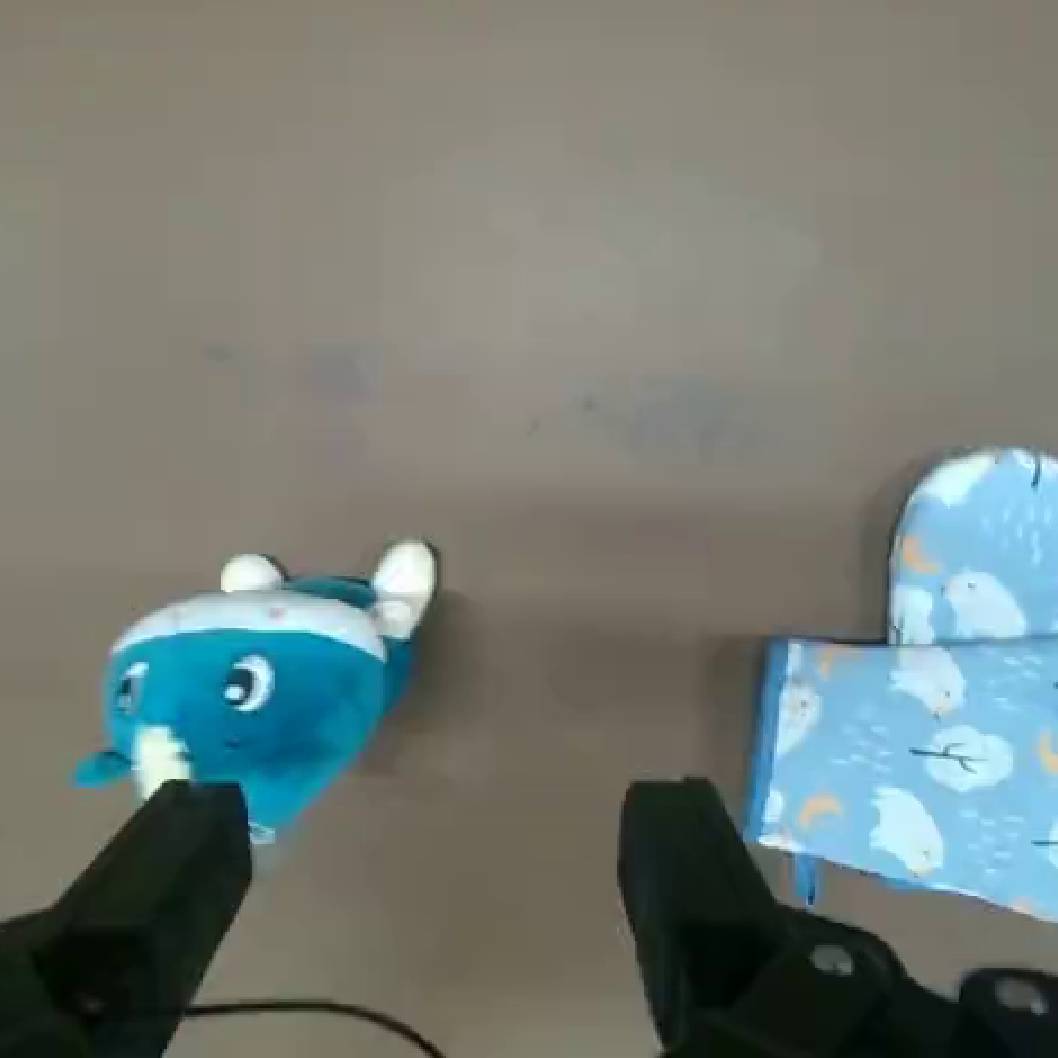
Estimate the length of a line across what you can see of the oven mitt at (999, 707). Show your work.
Physical span ≈ 24.7 cm
Edge pixels: (974, 893), (1033, 456)
Span in pixels = √((1033 - 974)² + (893 - 456)²) = 441 px
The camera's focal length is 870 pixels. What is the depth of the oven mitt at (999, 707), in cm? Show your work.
Depth = focal length × physical span / span in pixels = 870 × 24.7 / 441 = 48.7 cm
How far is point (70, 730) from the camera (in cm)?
59.9
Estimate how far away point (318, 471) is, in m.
0.544
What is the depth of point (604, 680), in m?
0.538
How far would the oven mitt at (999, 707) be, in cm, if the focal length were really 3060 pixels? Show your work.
Depth = focal length × physical span / span in pixels = 3060 × 24.7 / 441 = 171.4 cm
